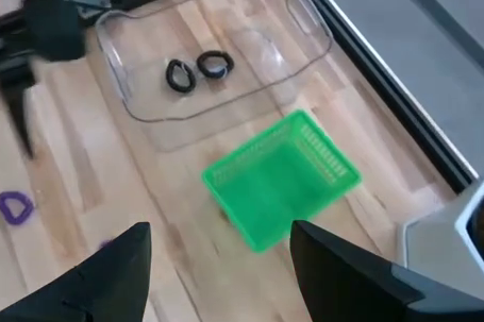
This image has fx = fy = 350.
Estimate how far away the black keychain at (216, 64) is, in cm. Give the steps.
Physical size ≈ 5.5 cm
Endpoints: (197, 64), (234, 64)
Size in pixels = 234 - 197 = 37 px
Depth = focal length * physical size / size in pixels = 350 * 5.5 / 37 = 52.0 cm
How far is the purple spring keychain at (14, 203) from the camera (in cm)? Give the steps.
Physical size ≈ 3.8 cm
Endpoints: (3, 215), (24, 194)
Size in pixels = sqrt((24 - 3)^2 + (215 - 194)^2) = 30 px
Depth = focal length * physical size / size in pixels = 350 * 3.8 / 30 = 44.3 cm
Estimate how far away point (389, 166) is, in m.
0.456
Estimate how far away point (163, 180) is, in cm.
46.4
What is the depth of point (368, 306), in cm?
6.8
